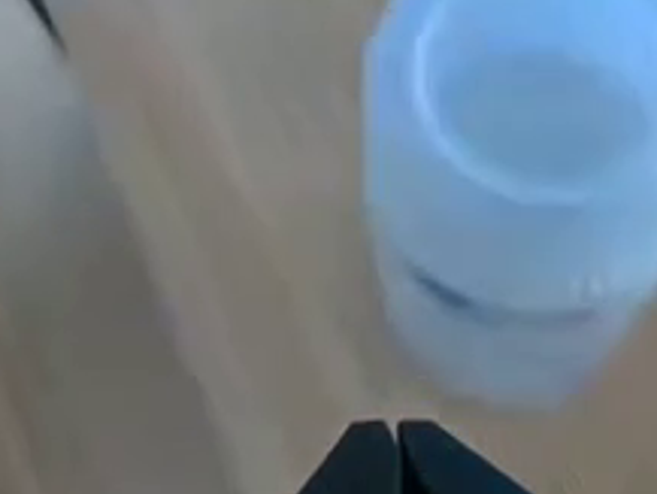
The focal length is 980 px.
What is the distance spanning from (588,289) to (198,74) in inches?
3.14

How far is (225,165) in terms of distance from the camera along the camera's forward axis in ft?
0.491

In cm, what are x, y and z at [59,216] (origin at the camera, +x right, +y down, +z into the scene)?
(-5.5, -0.6, 20.1)

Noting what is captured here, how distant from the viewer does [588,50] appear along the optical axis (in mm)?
93

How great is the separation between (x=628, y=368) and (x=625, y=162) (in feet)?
0.170

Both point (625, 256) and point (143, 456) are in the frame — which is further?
point (143, 456)

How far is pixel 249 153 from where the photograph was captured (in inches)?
5.90

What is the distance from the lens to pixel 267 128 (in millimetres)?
151

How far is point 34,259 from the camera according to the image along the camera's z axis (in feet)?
0.649

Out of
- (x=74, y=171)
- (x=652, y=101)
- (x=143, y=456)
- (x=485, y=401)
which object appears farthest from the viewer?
(x=74, y=171)

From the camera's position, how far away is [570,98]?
9.3cm

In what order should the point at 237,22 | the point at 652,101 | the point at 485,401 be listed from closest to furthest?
1. the point at 652,101
2. the point at 485,401
3. the point at 237,22

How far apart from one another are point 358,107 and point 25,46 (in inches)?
3.90

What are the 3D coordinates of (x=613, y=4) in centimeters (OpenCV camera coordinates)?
(2.6, -2.2, 9.2)

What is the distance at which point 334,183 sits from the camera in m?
0.147

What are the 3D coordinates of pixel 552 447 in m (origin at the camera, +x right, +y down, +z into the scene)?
(0.030, 0.027, 0.131)

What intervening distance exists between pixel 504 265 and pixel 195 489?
102 mm

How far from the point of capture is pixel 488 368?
12.2cm

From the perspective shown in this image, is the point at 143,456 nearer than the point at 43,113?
Yes

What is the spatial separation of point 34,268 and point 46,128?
1.23 inches

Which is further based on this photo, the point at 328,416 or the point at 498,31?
the point at 328,416

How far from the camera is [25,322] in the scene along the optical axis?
0.193 metres
